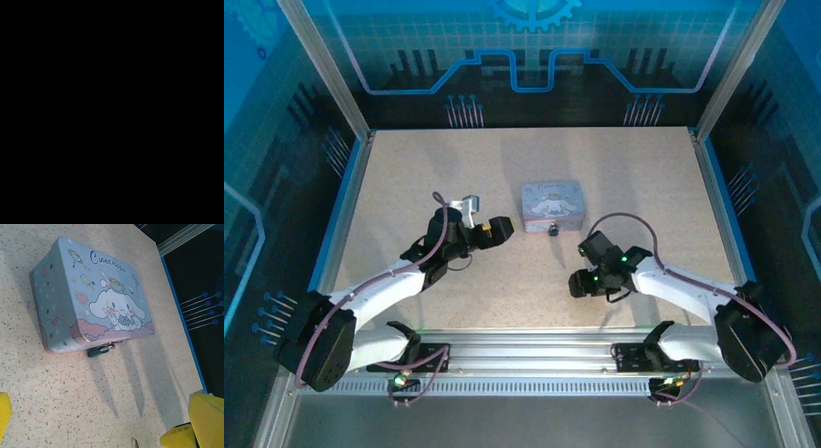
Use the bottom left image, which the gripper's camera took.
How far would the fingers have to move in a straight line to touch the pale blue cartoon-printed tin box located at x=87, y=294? roughly 144 mm
